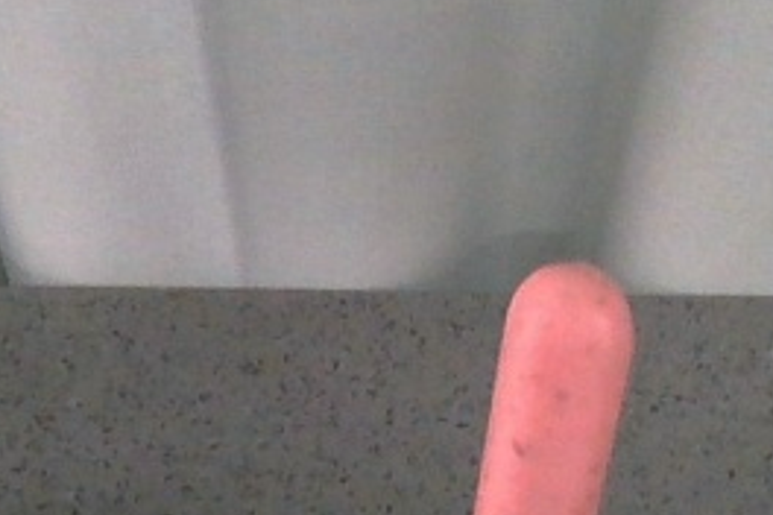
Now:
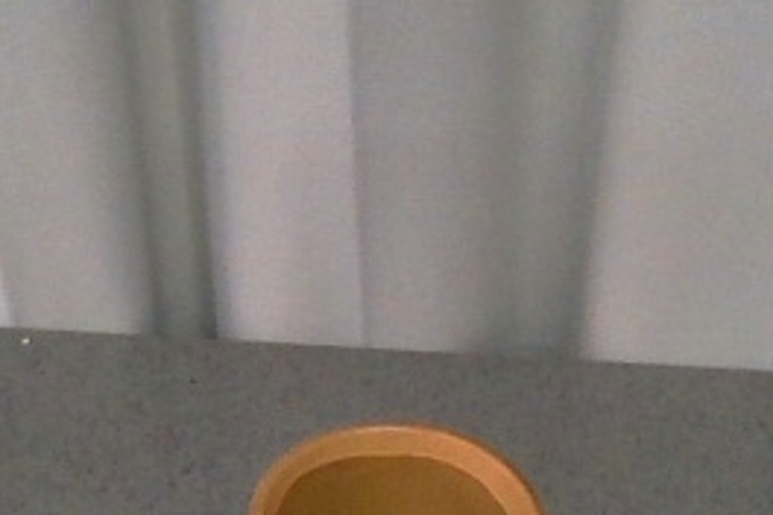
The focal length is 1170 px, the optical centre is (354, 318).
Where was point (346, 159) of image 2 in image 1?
out of view
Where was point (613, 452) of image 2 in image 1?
[690, 512]
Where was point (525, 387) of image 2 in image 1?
hidden
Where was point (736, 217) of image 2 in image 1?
out of view
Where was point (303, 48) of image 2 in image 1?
out of view
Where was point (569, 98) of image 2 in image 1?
out of view
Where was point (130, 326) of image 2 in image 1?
out of view
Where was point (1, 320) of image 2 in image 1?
out of view
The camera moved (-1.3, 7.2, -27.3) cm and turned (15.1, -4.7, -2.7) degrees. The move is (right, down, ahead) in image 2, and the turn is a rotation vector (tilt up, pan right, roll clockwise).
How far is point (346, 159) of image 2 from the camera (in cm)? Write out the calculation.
In image 1: out of view, so can't triangulate
Depth ≈ 55.7 cm
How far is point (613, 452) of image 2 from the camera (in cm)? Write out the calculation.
In image 1: (690, 512)
Lens distortion: small
Corrected for the turn = (690, 512) rotated by (-15.1, 4.7, 2.7) degrees = (813, 883)
Disparity in y = 883 - 452 = 431 px
Pixels from centre = 883 - 318 = 565 px
Depth = (focal length * move down - pixels from centre * move ahead) / disparity = (1170 * 7.2 - 565 * (-27.3)) / 431 = (8424 - (-15424.5)) / 431 = 23848.5 / 431 = 55.3 cm
